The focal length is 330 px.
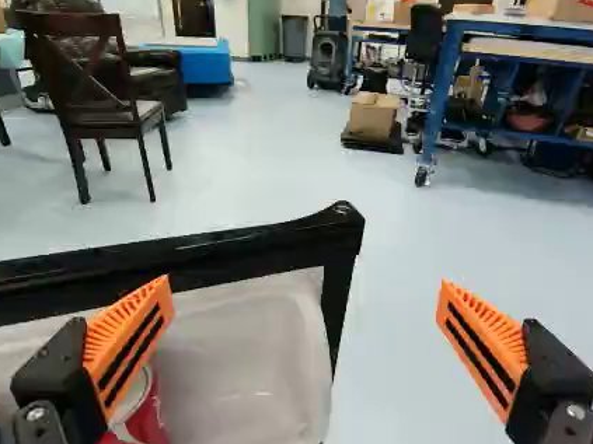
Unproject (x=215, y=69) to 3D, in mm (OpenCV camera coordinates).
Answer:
(-939, -1784, 3885)

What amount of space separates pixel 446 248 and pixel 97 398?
1712mm

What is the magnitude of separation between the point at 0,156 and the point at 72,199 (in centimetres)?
98.4

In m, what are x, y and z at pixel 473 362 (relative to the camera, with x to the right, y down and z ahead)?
(0.078, 0.062, 0.146)

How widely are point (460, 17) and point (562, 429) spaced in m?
2.20

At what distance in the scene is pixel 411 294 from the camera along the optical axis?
134.1 cm

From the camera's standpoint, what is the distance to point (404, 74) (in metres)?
4.05

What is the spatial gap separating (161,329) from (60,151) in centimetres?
286.7

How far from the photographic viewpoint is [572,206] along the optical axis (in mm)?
2047

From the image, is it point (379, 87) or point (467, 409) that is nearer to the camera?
point (467, 409)

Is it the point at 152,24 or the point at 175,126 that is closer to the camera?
the point at 175,126

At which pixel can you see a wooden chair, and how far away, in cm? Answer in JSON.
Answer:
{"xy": [100, 95], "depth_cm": 169.1}

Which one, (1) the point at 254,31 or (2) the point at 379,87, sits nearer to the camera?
(2) the point at 379,87

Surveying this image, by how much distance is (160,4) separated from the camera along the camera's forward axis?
6.65 m

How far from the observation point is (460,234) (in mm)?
1727

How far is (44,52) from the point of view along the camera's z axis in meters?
1.54

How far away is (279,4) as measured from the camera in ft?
22.08

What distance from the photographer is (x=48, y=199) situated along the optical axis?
1.88 meters
